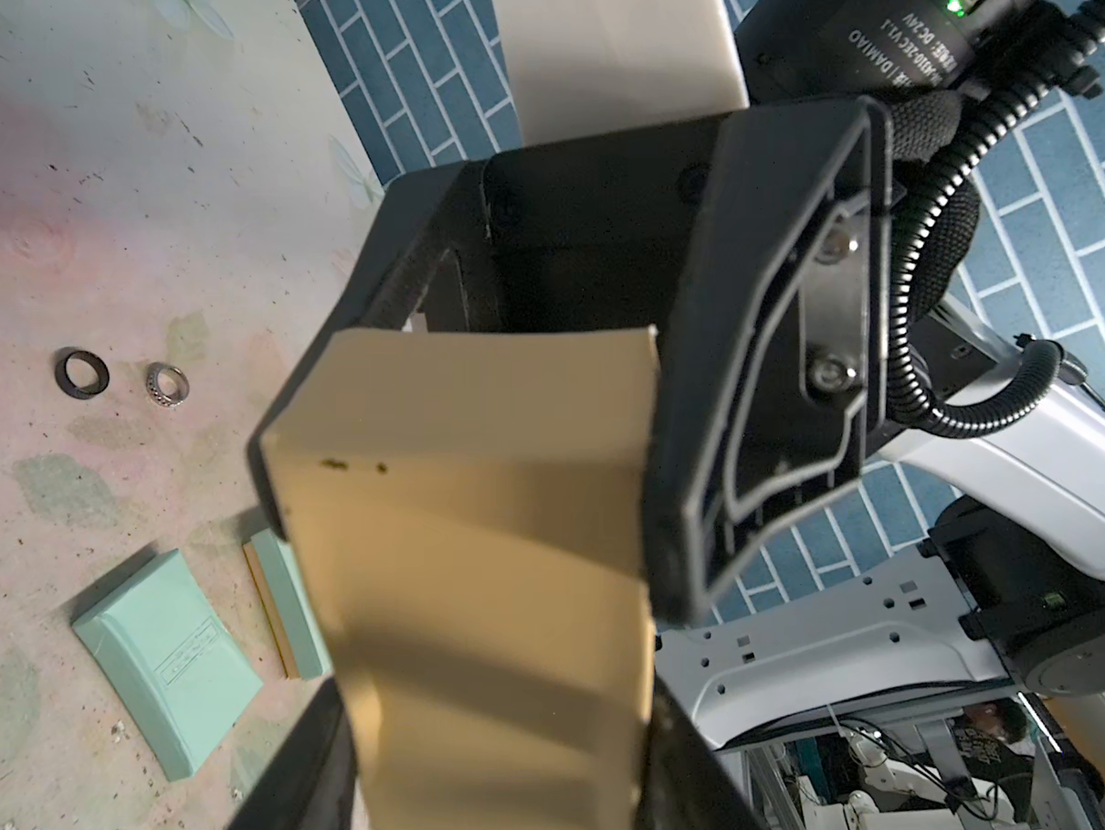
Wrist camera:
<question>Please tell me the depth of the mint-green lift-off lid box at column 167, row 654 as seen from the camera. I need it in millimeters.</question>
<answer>279mm</answer>
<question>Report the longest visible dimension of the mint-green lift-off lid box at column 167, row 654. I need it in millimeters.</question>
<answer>83mm</answer>
